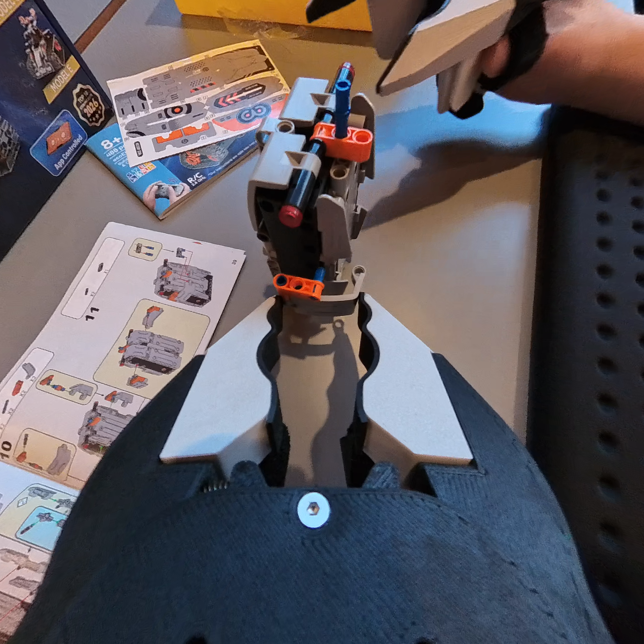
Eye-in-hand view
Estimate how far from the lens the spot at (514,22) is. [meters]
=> Roughly 0.129 m.
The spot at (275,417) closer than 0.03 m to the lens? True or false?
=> False.
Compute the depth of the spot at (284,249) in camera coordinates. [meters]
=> Roughly 0.131 m.
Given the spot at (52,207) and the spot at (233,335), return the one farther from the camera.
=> The spot at (52,207).
